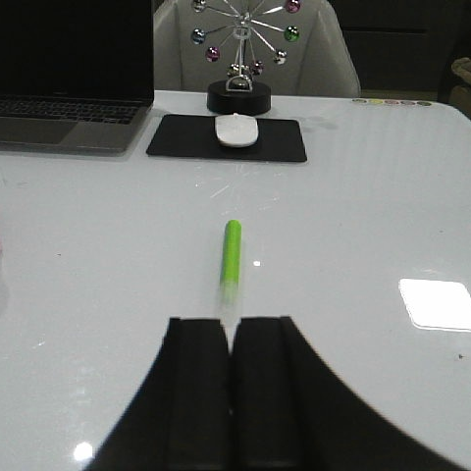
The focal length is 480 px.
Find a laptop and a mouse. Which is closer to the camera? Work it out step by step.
Laptop: pixel (56, 74), depth ≈ 78.0 cm
Mouse: pixel (236, 130), depth ≈ 64.4 cm
Compare the depths: 64.4 < 78.0
Closer: mouse
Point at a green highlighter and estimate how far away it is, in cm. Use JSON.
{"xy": [230, 258], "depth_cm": 40.8}
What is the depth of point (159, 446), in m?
0.073
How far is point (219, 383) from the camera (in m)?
0.091
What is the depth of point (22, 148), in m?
0.619
